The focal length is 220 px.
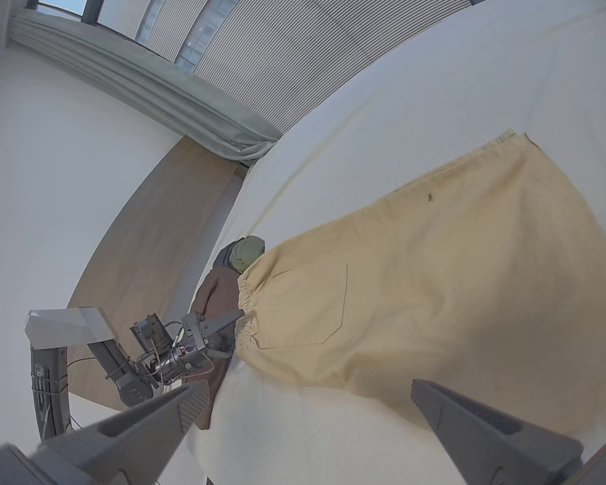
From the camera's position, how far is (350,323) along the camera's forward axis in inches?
8.81

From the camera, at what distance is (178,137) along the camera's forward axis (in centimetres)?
119.9

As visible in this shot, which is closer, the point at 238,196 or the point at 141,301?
the point at 141,301

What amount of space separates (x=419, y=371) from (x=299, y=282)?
0.203 metres

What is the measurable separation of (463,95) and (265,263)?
1.451 feet

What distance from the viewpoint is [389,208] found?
264 mm

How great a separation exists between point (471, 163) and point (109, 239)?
119.7 cm

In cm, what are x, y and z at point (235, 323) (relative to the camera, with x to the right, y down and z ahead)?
(-12.5, 14.5, 37.2)

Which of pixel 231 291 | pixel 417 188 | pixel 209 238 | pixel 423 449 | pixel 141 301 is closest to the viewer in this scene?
pixel 423 449

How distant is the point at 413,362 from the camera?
6.11 inches

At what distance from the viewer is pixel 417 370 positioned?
0.149 m

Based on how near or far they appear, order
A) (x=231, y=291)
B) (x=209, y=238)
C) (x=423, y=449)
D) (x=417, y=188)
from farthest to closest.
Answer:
(x=209, y=238), (x=231, y=291), (x=417, y=188), (x=423, y=449)

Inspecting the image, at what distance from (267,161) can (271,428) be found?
3.600 feet

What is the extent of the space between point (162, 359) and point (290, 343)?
0.267 meters

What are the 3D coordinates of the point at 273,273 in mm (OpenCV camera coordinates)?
(-49, 52, 364)

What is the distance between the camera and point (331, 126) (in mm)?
658

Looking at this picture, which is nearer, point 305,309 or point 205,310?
point 305,309

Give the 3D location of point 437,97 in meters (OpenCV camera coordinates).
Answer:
(0.243, -0.274, 0.330)

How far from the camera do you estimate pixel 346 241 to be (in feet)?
0.933

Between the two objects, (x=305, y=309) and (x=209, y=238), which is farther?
(x=209, y=238)

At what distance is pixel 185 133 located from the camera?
3.812ft

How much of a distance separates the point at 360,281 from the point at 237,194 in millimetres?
1186

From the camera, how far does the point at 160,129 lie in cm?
115.0
